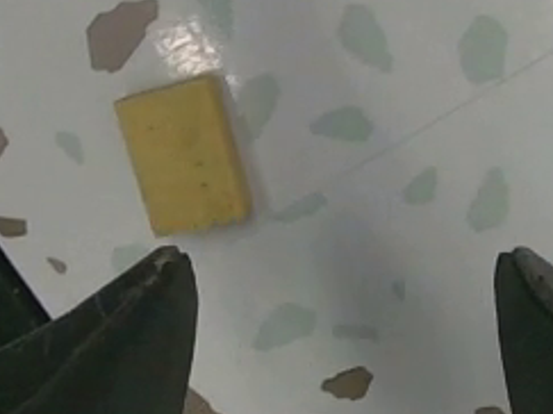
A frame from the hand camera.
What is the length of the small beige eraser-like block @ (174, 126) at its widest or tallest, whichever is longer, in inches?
1.3 inches.

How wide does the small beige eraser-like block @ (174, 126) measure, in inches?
0.9 inches.

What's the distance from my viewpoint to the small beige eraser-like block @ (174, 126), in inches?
7.7 inches.

